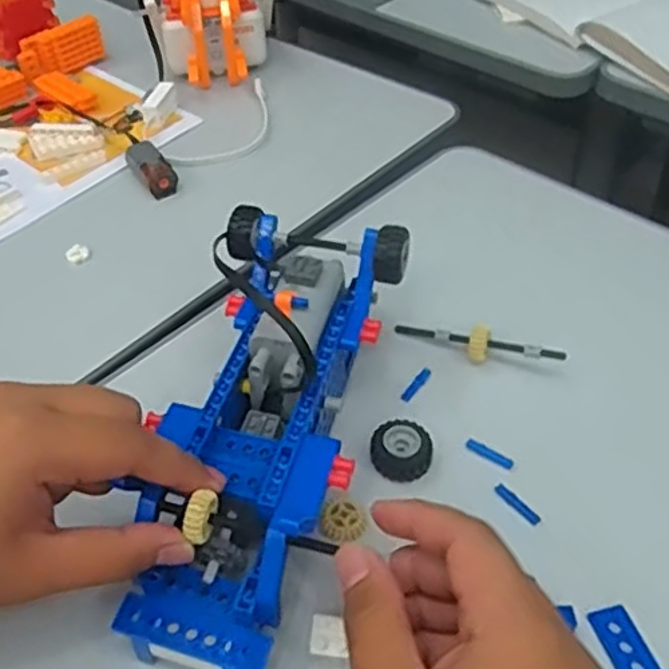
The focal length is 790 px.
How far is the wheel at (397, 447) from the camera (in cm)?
38.9
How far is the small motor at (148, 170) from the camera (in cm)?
58.8
